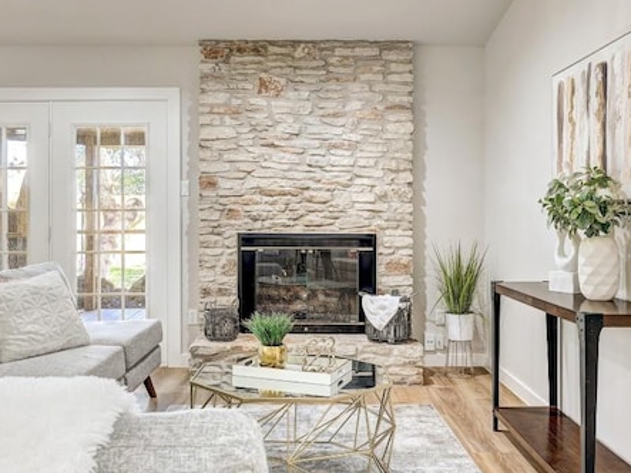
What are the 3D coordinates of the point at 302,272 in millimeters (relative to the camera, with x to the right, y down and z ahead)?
(-100, 282, 4411)

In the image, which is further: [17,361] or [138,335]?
[138,335]

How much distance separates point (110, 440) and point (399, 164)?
12.6 ft

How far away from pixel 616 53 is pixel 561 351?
1.55 m

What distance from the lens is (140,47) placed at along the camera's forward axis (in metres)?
4.53

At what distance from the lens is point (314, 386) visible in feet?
7.37

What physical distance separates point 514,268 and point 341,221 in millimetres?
1339

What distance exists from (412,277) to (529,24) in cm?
201

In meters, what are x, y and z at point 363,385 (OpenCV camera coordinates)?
(0.20, 0.62, 2.36)

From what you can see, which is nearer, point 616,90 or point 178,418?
point 178,418

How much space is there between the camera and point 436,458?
8.93 ft

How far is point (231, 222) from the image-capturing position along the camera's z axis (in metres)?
4.42

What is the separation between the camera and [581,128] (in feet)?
9.04

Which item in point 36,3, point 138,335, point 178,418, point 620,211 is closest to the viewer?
point 178,418

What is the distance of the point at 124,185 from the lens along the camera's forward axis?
4.53 meters

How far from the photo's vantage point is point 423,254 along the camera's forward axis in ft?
15.0

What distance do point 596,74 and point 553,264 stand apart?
3.47ft

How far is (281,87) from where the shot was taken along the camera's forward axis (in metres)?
4.41

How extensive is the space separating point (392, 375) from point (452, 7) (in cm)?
265

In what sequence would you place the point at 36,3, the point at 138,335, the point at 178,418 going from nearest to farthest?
the point at 178,418 < the point at 138,335 < the point at 36,3

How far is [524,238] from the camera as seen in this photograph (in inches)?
142

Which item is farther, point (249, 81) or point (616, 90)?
point (249, 81)

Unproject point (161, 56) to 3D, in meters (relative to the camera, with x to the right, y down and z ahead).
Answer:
(-1.25, -1.47, 4.54)
